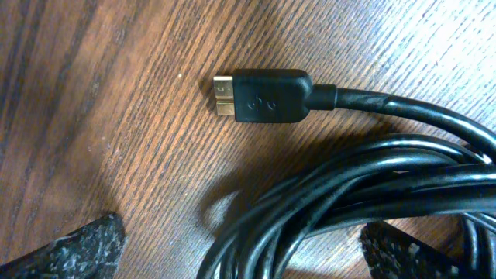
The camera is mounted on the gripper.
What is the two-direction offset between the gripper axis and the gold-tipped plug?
0.7 cm left, 5.5 cm up

